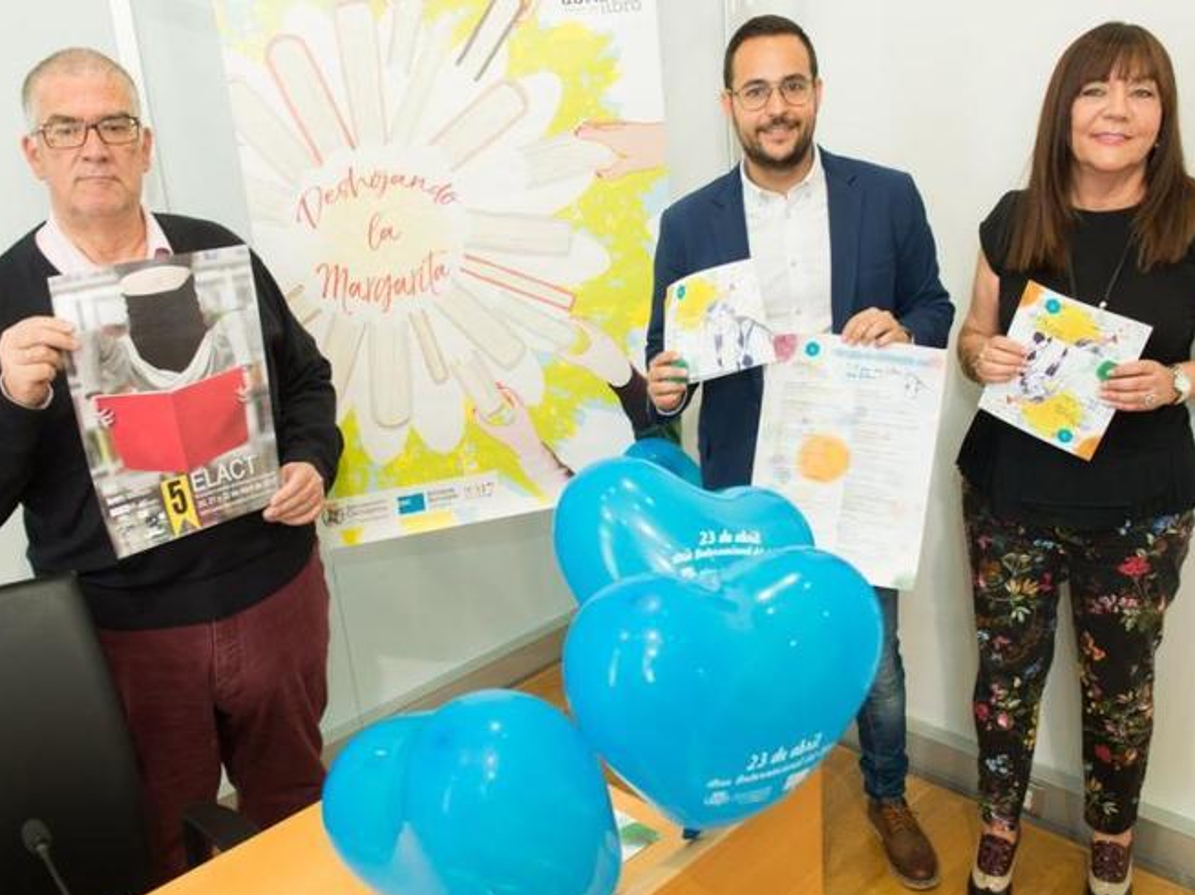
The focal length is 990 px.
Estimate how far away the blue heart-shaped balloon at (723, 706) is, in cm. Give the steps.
Edges: (562, 663), (879, 663)
Physical size ≈ 25.6 cm
Apparent size = 879 − 562 = 317 px
Depth = focal length × physical size / apparent size = 990 × 25.6 / 317 = 79.9 cm
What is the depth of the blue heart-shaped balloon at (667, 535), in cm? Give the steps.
Edges: (556, 564), (795, 506)
Physical size ≈ 25.6 cm
Apparent size = √((795 − 556)² + (564 − 506)²) = 246 px
Depth = focal length × physical size / apparent size = 990 × 25.6 / 246 = 103.0 cm
